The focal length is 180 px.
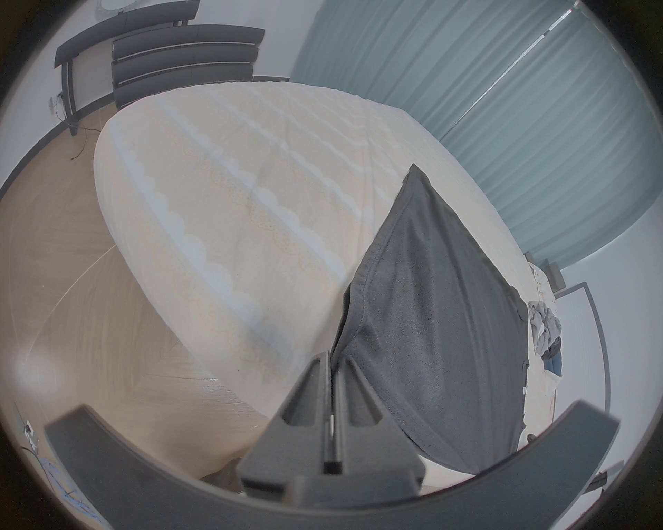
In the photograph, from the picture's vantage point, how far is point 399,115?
0.69 meters

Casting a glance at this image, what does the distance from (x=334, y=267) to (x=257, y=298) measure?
0.220 ft

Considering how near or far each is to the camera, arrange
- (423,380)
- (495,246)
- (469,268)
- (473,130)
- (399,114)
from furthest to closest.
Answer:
(473,130) > (399,114) > (495,246) > (469,268) > (423,380)

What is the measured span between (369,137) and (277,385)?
1.390ft

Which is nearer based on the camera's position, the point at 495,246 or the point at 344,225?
the point at 344,225

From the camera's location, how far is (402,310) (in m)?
0.15

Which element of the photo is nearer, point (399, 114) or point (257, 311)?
point (257, 311)

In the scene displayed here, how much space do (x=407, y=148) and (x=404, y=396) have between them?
0.53 m

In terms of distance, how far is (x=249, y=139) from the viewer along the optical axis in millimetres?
172

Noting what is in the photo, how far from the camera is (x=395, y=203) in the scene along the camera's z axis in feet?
0.75

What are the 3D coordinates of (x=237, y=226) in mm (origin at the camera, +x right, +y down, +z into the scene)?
(-73, -30, 128)

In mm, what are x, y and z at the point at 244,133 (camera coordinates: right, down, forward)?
(-104, -161, 174)

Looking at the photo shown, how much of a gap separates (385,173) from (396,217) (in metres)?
0.11

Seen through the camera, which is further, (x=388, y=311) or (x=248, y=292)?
(x=388, y=311)

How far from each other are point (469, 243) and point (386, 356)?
0.32m

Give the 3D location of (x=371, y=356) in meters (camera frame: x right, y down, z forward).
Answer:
(0.030, 0.068, 0.123)

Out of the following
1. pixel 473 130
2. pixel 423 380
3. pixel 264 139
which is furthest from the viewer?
pixel 473 130

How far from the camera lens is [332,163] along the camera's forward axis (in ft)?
0.71

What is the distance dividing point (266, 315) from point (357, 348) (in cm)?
6.8

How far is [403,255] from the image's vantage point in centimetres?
18.9

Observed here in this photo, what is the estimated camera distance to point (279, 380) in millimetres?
103

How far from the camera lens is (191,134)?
140 mm

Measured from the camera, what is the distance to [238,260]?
0.12m
